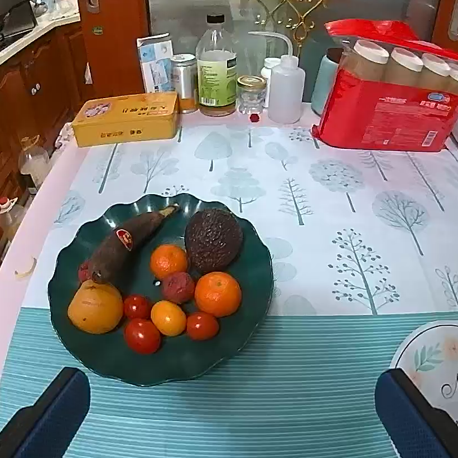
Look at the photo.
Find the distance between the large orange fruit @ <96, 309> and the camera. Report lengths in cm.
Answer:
29.8 cm
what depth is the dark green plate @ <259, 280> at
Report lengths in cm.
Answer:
35.4 cm
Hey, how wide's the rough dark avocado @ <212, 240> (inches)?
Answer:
2.4 in
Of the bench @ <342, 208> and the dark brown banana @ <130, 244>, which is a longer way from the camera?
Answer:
the bench
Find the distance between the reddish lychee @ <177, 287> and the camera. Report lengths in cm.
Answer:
32.3 cm
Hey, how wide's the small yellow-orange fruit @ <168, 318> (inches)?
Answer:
1.3 in
